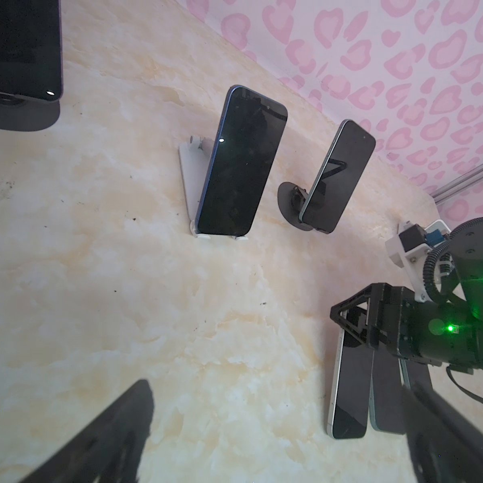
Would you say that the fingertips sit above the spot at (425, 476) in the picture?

yes

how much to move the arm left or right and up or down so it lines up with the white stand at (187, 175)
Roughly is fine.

107 mm left, 6 mm up

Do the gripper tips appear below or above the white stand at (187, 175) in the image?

below

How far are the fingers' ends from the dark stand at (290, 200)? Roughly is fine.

369 mm

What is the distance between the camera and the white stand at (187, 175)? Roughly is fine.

335 mm

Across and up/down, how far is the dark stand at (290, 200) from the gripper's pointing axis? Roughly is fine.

26 mm right, 55 mm down

